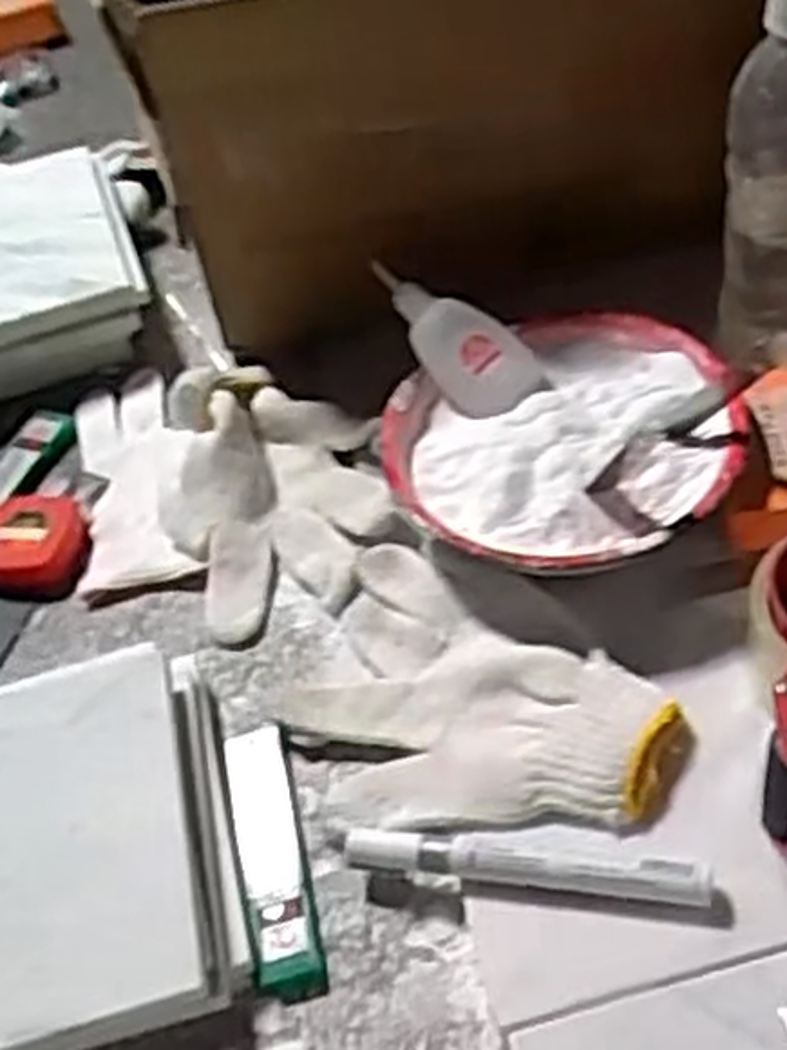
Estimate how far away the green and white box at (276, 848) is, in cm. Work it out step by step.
Edge pixels: (251, 731), (295, 1003)
Real span across the view ≈ 11.3 cm
Span in pixels = √((295 - 251)² + (1003 - 731)²) = 276 px
Focal length ≈ 1280 px
Distance from the camera = focal length × real span / span in pixels = 1280 × 11.3 / 276 = 52.4 cm
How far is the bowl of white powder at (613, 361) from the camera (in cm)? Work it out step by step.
Edge pixels: (377, 443), (749, 443)
Real span across the view ≈ 17.9 cm
Span in pixels = 749 - 377 = 372 px
Distance from the camera = focal length × real span / span in pixels = 1280 × 17.9 / 372 = 61.6 cm
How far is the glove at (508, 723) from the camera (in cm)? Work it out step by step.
Edge pixels: (282, 723), (688, 723)
Real span across the view ≈ 17.4 cm
Span in pixels = 688 - 282 = 406 px
Distance from the camera = focal length × real span / span in pixels = 1280 × 17.4 / 406 = 54.9 cm
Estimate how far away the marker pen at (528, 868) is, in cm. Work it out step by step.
Edge pixels: (340, 842), (714, 887)
Real span across the view ≈ 14.9 cm
Span in pixels = √((714 - 340)² + (887 - 842)²) = 377 px
Distance from the camera = focal length × real span / span in pixels = 1280 × 14.9 / 377 = 50.6 cm
